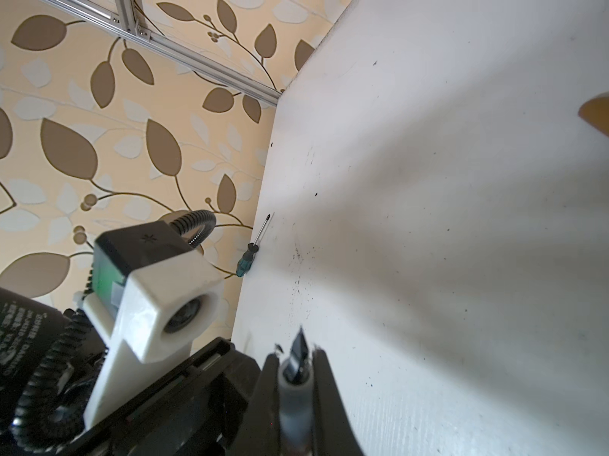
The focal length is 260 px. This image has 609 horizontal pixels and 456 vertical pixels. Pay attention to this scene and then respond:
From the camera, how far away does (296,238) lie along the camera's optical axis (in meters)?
0.449

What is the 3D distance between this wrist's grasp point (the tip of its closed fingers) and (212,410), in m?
0.078

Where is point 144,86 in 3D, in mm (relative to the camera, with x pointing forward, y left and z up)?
(674, 439, 366)

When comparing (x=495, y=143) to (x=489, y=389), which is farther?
(x=495, y=143)

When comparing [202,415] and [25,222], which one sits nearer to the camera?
[202,415]

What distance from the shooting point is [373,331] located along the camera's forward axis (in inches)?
9.97

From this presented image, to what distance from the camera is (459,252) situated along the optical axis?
0.194m

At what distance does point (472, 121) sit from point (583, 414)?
179 mm

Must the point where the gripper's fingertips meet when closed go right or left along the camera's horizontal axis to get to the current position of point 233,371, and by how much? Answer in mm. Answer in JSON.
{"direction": "left", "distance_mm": 35}

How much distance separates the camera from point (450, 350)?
187mm

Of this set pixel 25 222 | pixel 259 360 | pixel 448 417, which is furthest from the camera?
pixel 25 222

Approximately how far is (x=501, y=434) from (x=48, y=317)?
0.269 meters

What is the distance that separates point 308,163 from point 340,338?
0.948 feet

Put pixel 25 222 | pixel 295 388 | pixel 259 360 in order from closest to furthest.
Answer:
pixel 295 388, pixel 259 360, pixel 25 222

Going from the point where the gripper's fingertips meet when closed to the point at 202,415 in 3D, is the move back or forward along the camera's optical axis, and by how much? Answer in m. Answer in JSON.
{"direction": "forward", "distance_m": 0.039}

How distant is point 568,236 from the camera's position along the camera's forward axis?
5.66 inches

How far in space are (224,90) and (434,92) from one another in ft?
2.301

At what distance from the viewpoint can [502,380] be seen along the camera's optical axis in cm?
15.8

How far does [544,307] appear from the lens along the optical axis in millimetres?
147

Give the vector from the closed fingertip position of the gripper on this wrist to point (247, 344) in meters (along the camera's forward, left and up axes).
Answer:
(0.468, 0.121, -0.192)

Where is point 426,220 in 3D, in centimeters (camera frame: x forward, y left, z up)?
(22.4, -10.5, 0.6)

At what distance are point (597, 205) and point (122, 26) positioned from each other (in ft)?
3.006

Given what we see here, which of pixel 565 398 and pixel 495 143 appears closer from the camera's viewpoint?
pixel 565 398

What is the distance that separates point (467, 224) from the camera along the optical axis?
0.193 m

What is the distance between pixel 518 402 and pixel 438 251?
95mm

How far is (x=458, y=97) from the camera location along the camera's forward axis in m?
0.220

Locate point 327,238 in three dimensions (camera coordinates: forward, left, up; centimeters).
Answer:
(36.1, -3.2, -1.3)
